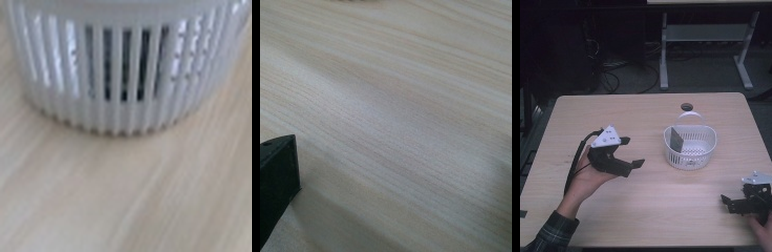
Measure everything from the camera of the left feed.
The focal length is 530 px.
camera depth of pixel (x=91, y=59):
23.7 centimetres
the basket at (x=130, y=35) camera distance:
22.2 centimetres
pixel (x=160, y=45) / the basket at (x=130, y=35) distance:
1.5 centimetres
camera depth of pixel (x=62, y=236):
25.1 centimetres
pixel (x=62, y=236) to pixel (x=91, y=59) dist:
8.3 centimetres
pixel (x=108, y=33) vs pixel (x=179, y=152) nearer camera:
pixel (x=108, y=33)
camera range to pixel (x=28, y=18):
22.9 centimetres
distance camera to pixel (x=152, y=99):
26.2 centimetres
